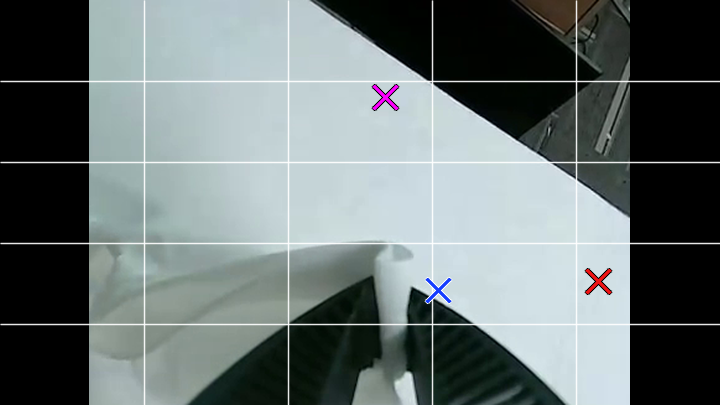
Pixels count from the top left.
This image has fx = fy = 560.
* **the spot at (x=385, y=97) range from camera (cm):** 38
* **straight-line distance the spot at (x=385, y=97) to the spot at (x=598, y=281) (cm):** 19
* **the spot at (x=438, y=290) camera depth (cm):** 34
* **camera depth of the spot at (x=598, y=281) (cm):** 37
